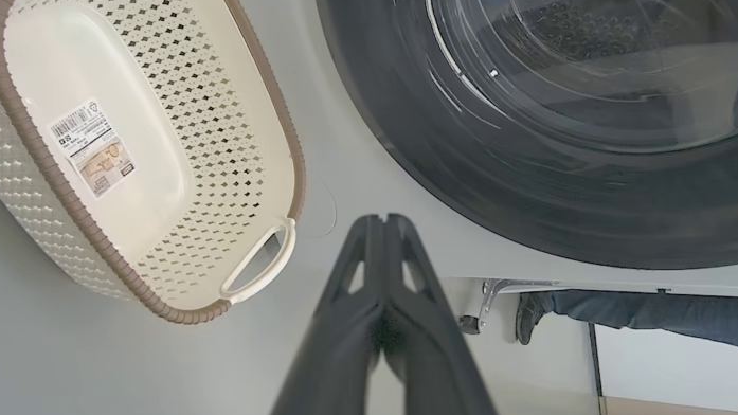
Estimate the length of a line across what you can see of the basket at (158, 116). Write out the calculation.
Physical span: about 24.7 cm
Endpoints: (8, 207), (262, 55)
Span in the image = sqrt((262 - 8)^2 + (207 - 55)^2) = 296 px
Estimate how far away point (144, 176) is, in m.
0.538
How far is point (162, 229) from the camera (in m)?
0.543
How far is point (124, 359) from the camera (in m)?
0.507
